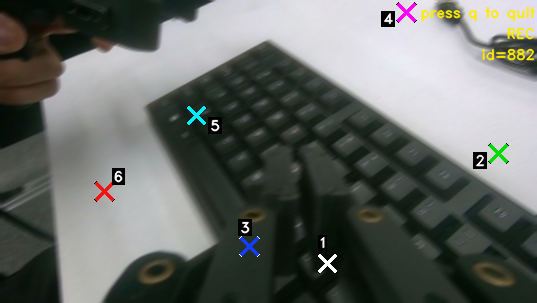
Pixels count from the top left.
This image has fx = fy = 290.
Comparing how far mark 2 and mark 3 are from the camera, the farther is mark 2.
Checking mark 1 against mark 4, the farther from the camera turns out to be mark 4.
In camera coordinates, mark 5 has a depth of 213 mm.
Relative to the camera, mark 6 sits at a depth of 208 mm.
